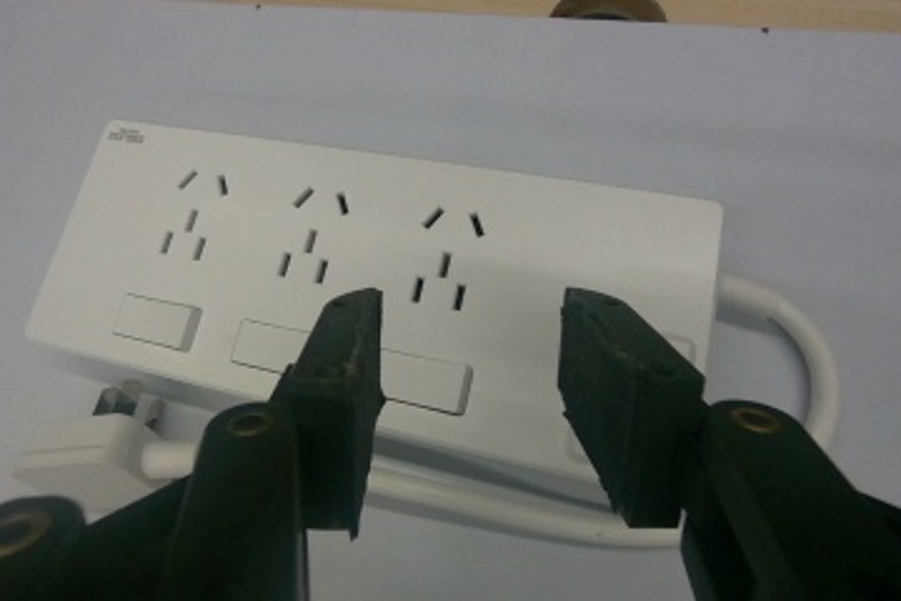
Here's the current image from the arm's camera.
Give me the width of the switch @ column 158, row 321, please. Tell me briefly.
I'd put it at 1.3 centimetres.
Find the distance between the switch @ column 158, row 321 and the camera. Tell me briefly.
Estimated at 17.3 centimetres.
